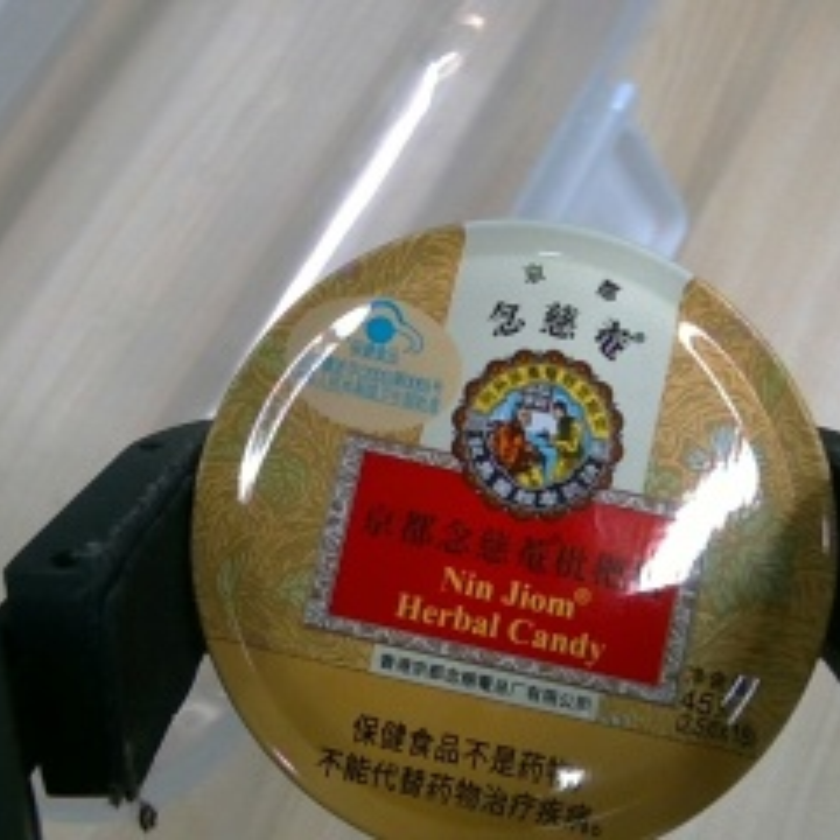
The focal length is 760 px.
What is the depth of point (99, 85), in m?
0.284
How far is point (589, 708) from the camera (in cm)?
7.8
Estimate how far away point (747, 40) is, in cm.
28.5
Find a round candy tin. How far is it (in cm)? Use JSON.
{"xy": [516, 502], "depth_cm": 7.9}
